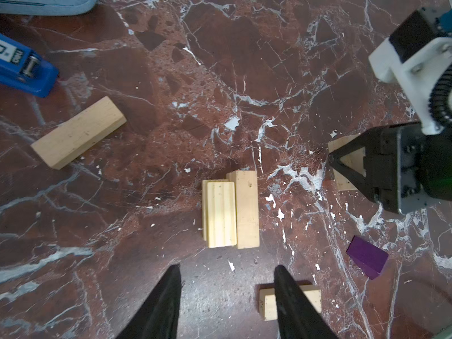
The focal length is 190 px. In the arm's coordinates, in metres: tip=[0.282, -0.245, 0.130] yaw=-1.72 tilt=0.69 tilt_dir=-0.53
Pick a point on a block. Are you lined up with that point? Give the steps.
Block: at (75, 136)
Spot straight below the gripper: (194, 237)
Offset right in the image ≈ -0.115 m
Offset up in the image ≈ 0.092 m
Image right, in the arm's axes = (cos(yaw), sin(yaw)) = (cos(-1.72), sin(-1.72)) = (-0.149, -0.989)
Image up, in the arm's axes = (-sin(yaw), cos(yaw)) = (0.989, -0.149)
Move = offset right × image right + offset up × image up = -0.115 × (-0.149, -0.989) + 0.092 × (0.989, -0.149) = (0.108, 0.100) m
Goal = tip + move = (0.282, -0.245) + (0.108, 0.100) = (0.390, -0.145) m
Length of the move = √(0.108² + 0.100²) = 0.147 m
Lined up (within 0.02 m)? 0.147 ≥ 0.02, so no
